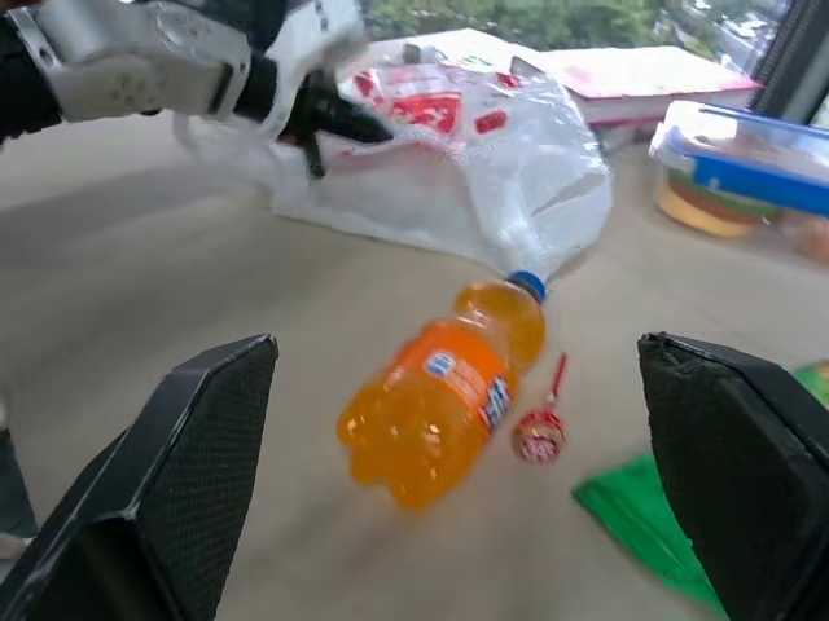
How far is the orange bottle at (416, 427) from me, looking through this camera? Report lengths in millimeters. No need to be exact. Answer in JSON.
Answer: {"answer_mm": 213}
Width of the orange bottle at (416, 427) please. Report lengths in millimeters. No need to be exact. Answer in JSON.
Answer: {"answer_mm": 56}
